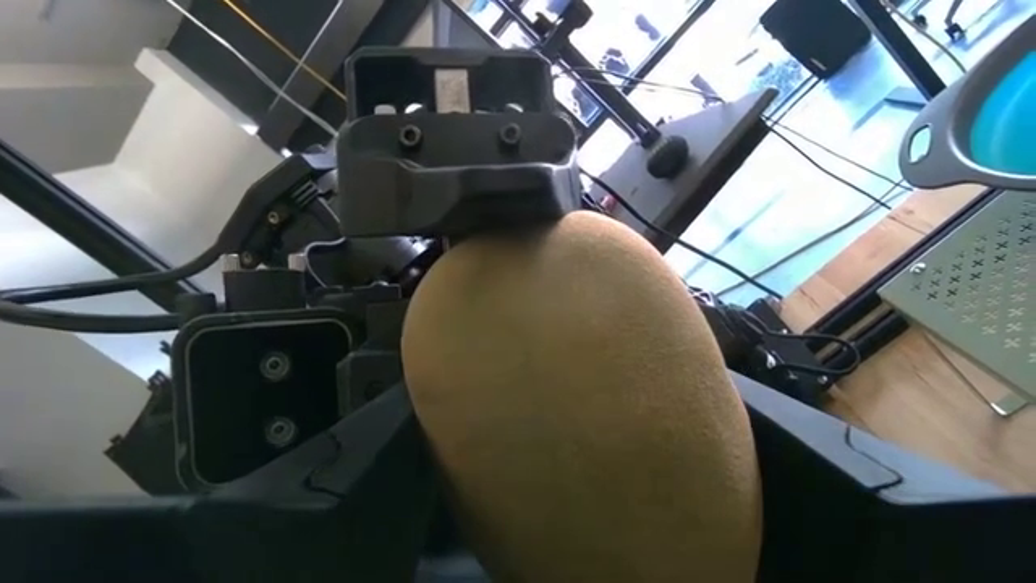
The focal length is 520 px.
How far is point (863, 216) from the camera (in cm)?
208.2
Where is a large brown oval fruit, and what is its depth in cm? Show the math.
Location: (580, 410)
Opposite edges: (436, 454), (728, 381)
Apparent span = sqrt((728 - 436)**2 + (454 - 381)**2) = 301 px
Real span ~ 4.4 cm
Depth = focal length * real span / apparent span = 520 * 4.4 / 301 = 7.6 cm
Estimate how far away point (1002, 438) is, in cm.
39.7
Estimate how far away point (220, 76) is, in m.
3.177
